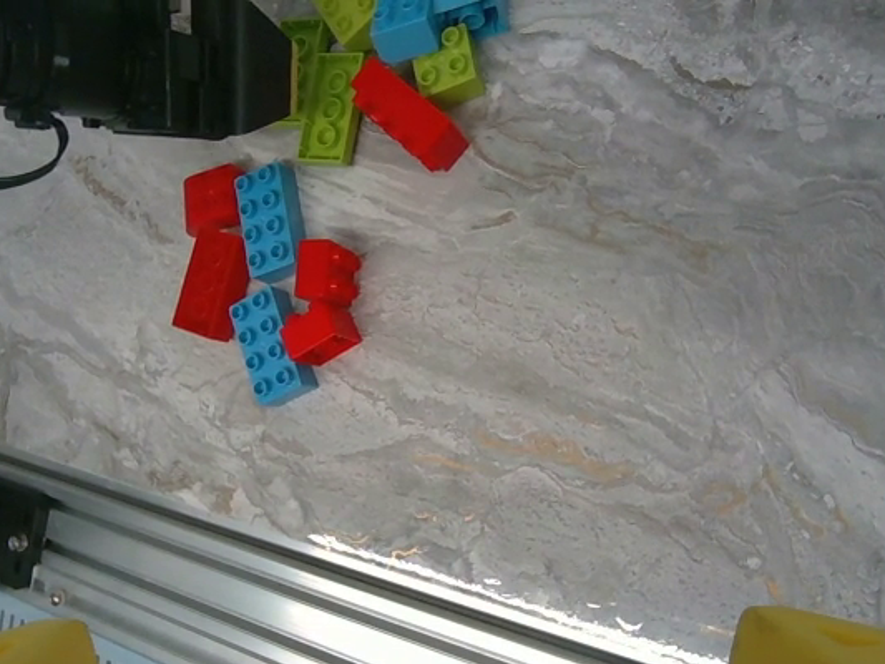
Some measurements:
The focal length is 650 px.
physical length of the larger blue brick seen at (269, 208) - 2.6 inches
the red lego seen at (384, 98) major axis length - 2.7 inches
true width of the larger blue brick seen at (269, 208) - 1.3 inches
gripper opening for the red lego seen at (384, 98) - 0.9 inches
